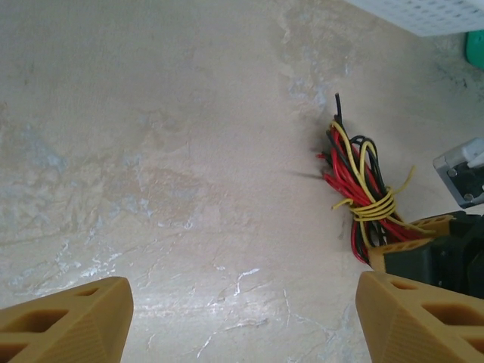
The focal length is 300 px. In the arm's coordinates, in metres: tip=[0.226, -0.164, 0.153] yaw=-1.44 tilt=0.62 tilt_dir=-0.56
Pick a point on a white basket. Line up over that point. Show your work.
White basket: pixel (426, 18)
Going straight down, the gripper lands at: (163, 227)
Gap right in the picture ≈ 0.225 m
Gap up in the picture ≈ 0.186 m
Picture right, in the arm's axes = (cos(yaw), sin(yaw)) = (cos(-1.44), sin(-1.44)) = (0.130, -0.991)
Picture up, in the arm's axes = (-sin(yaw), cos(yaw)) = (0.991, 0.130)
Move = gap right × picture right + gap up × picture up = 0.225 × (0.130, -0.991) + 0.186 × (0.991, 0.130) = (0.214, -0.199) m
Target = tip + move = (0.226, -0.164) + (0.214, -0.199) = (0.440, -0.363) m
Distance to move = √(0.214² + (-0.199)²) = 0.292 m
Lined up already (within 0.02 m)? 0.292 ≥ 0.02, so no
